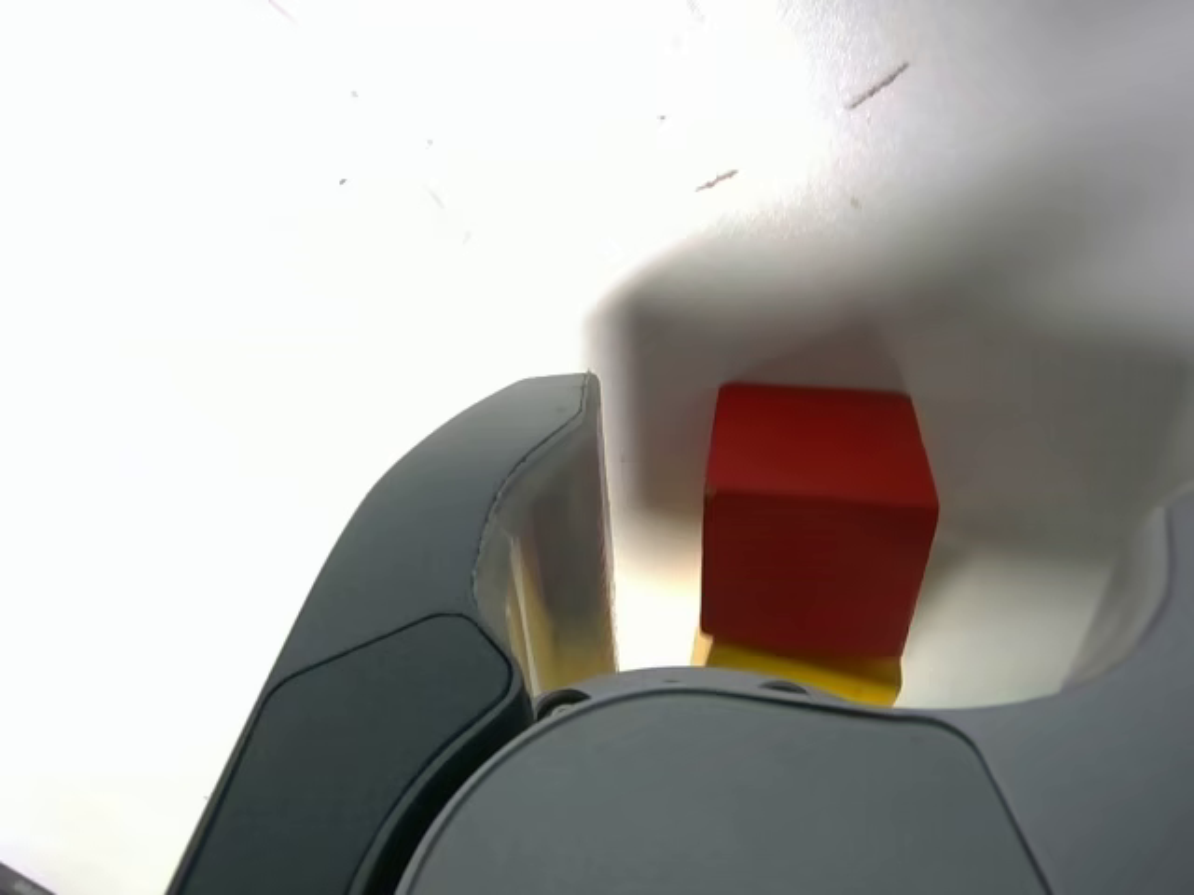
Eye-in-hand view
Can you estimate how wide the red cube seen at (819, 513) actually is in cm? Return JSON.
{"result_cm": 4.0}

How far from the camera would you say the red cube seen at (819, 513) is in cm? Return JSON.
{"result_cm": 13.0}

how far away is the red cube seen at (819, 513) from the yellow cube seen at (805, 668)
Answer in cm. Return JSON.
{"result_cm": 3.9}

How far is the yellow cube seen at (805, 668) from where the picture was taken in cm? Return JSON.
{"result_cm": 14.9}

